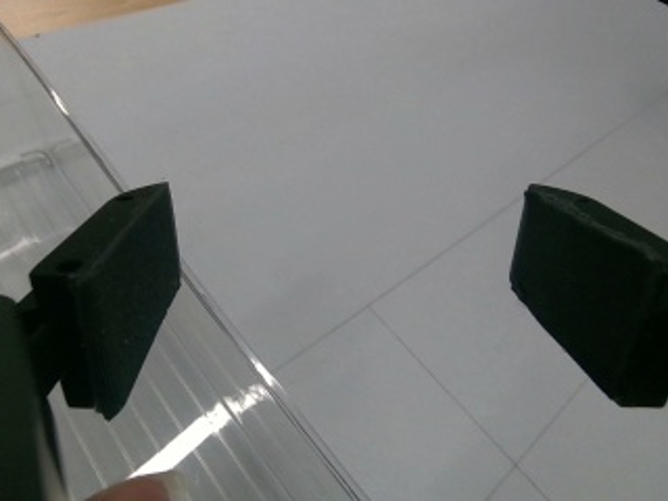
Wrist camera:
nearer item, the spot at (x=161, y=443) vs the spot at (x=656, y=145): spot at (x=161, y=443)
the spot at (x=295, y=395) z distance from camera (millimetres): 189
depth to the spot at (x=393, y=243) (millimetres): 249
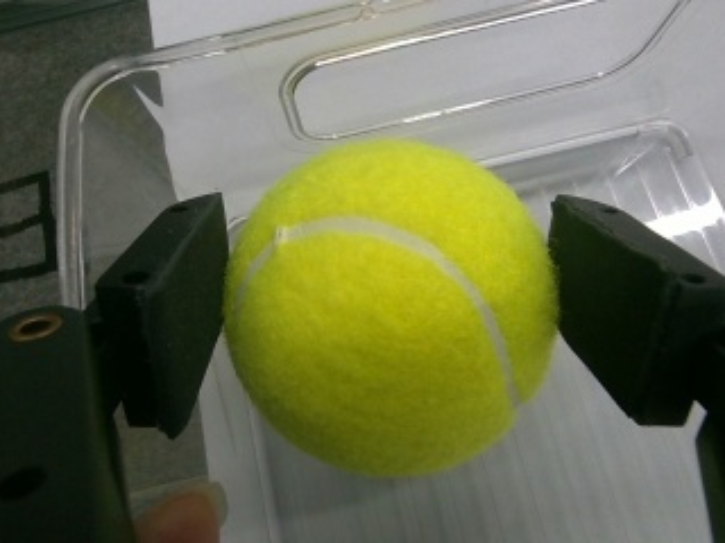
nearer item, the ball at (x=390, y=306) vs the spot at (x=91, y=37): ball at (x=390, y=306)
the spot at (x=576, y=315) z distance from camera (millimetres): 98
depth to the spot at (x=556, y=449) (millimetres): 135
